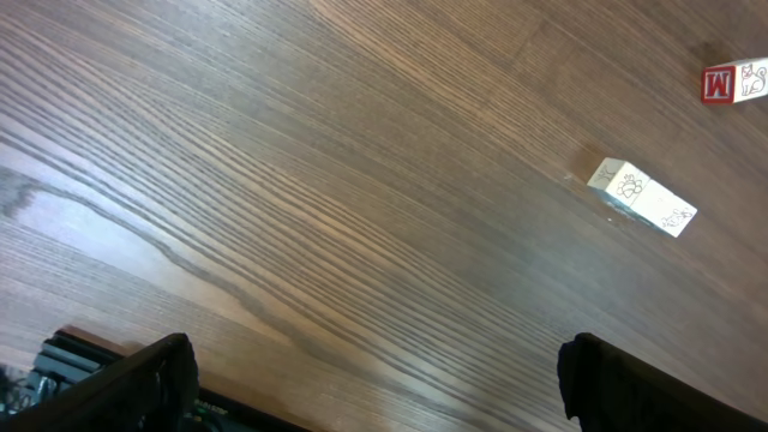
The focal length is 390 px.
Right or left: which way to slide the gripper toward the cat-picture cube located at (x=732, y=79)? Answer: Right.
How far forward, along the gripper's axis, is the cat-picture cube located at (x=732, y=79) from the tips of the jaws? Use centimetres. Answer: Approx. 27 cm.
